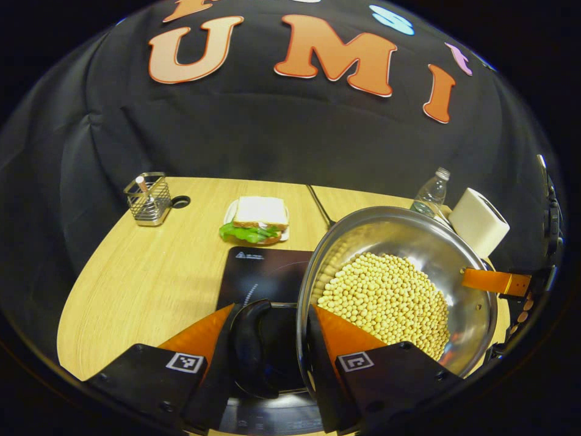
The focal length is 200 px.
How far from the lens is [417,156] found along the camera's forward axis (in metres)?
0.565

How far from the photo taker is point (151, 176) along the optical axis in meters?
0.364

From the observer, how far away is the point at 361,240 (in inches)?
7.82

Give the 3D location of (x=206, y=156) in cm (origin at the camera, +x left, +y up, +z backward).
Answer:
(26.5, 22.9, -55.7)

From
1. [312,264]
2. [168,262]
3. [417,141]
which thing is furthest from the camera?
[417,141]

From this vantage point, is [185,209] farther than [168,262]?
Yes

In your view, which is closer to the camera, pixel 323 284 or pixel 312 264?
pixel 312 264

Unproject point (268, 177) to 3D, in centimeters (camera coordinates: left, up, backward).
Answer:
(7.1, 15.2, -62.4)

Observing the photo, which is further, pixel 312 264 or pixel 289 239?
pixel 289 239

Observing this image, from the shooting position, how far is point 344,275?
0.180 meters

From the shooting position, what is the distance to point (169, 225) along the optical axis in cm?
36.8

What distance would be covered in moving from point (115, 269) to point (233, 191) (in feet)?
1.268

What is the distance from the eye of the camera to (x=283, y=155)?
1.846ft

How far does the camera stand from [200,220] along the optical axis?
0.401 metres

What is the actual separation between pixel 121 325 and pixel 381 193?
85.2 cm

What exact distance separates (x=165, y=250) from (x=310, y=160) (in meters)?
0.487

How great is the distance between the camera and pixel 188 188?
1.659ft

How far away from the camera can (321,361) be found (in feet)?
0.217

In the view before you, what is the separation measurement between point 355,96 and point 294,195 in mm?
378

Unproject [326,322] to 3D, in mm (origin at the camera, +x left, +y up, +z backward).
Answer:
(-24, -72, -104)

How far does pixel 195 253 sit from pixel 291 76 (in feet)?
1.730

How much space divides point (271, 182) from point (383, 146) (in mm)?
394

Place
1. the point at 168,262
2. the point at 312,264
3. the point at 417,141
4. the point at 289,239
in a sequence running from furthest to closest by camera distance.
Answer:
the point at 417,141
the point at 289,239
the point at 168,262
the point at 312,264
